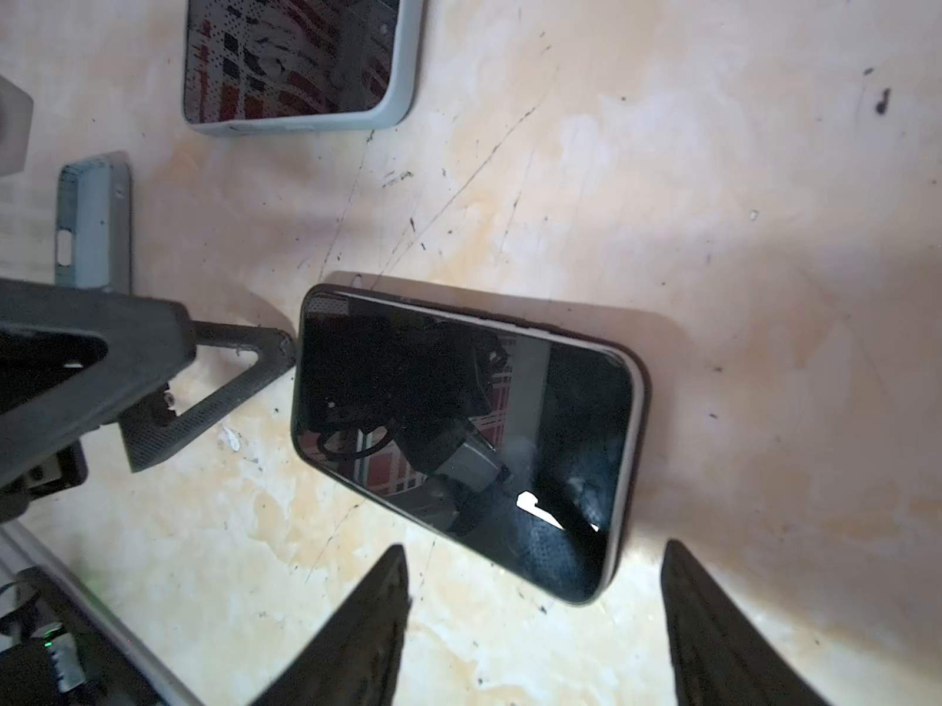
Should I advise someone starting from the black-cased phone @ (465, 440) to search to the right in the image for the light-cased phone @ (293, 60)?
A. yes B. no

B

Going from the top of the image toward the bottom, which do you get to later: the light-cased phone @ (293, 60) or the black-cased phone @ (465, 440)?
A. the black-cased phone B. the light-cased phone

A

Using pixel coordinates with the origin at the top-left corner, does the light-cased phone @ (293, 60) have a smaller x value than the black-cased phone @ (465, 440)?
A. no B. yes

B

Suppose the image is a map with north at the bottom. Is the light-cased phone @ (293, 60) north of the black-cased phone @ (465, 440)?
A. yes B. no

B

